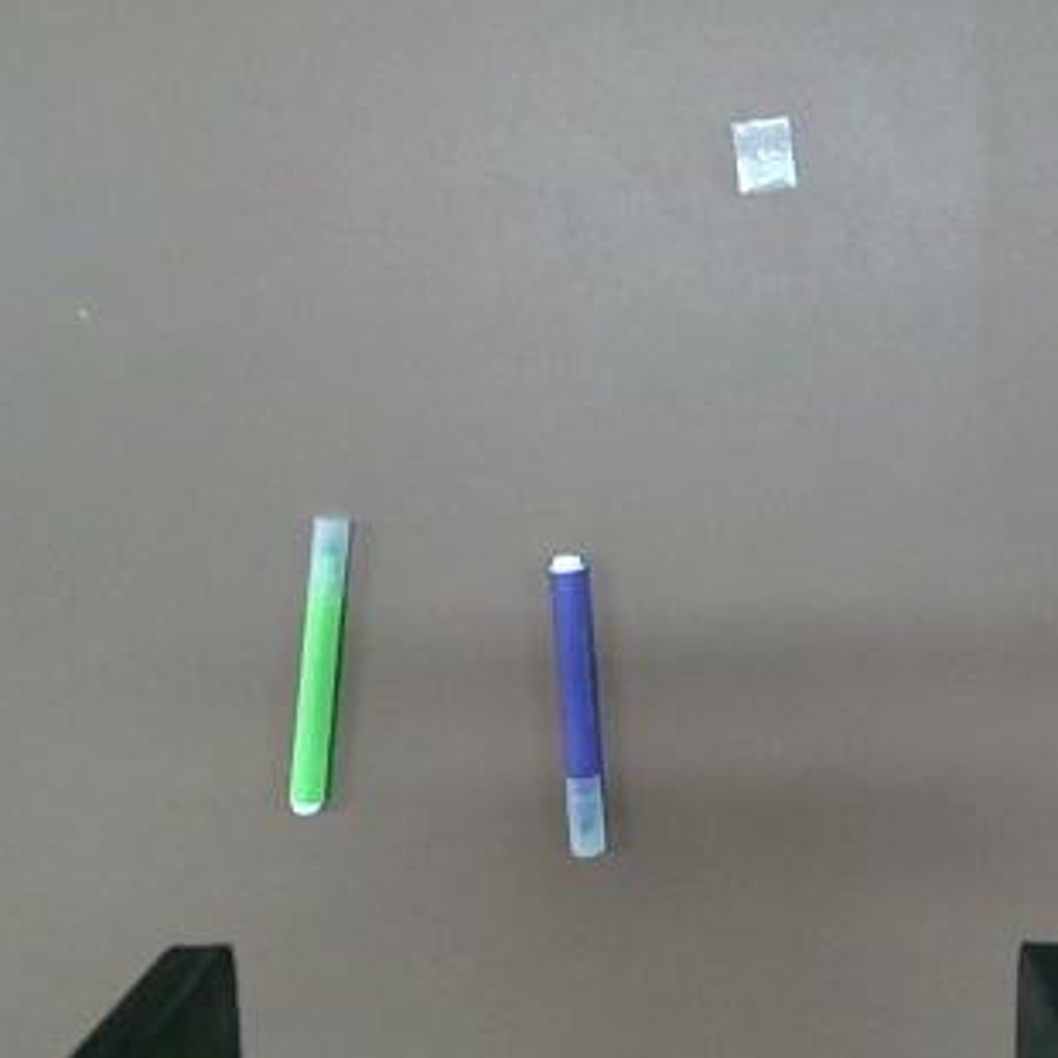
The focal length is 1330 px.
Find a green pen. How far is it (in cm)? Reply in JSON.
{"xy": [322, 667], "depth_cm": 57.5}
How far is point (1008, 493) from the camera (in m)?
0.56
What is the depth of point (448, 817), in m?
0.58
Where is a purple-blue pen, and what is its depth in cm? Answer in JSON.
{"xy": [581, 708], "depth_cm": 57.0}
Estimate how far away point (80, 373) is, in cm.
57.8
